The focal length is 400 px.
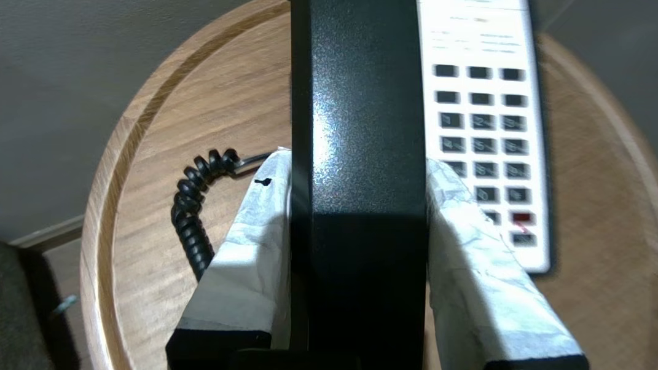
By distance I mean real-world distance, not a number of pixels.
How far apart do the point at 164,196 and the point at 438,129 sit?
0.587 ft

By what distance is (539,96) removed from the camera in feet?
0.83

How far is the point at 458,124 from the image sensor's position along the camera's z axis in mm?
246

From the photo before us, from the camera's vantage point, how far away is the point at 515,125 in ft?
0.82

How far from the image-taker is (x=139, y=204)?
0.25 metres

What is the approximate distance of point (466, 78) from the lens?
0.25m

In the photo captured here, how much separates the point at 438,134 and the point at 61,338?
809 millimetres

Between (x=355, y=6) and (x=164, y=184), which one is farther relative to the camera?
(x=164, y=184)

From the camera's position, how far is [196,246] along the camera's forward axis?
24.4 cm

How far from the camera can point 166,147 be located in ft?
0.87

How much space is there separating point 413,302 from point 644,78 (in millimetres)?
832

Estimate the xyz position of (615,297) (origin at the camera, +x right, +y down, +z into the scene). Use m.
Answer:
(0.195, 0.077, 0.275)

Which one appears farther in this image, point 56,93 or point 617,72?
point 617,72

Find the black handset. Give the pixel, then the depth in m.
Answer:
(356,117), 0.093 m

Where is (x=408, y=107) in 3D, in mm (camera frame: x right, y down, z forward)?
(19, -18, 96)

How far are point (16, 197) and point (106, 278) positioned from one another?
0.48 metres

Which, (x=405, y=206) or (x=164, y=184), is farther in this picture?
(x=164, y=184)

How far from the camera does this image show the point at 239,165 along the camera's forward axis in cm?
26.6
